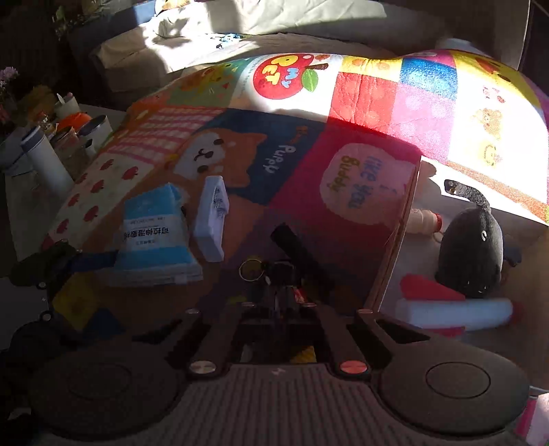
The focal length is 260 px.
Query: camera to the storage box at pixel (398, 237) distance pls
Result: 0.189 metres
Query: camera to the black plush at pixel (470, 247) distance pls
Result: 0.175 metres
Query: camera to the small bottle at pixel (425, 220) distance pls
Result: 0.234 metres
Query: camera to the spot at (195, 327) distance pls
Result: 0.081 metres
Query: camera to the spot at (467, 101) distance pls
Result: 0.274 metres
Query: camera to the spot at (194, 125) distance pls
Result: 0.411 metres
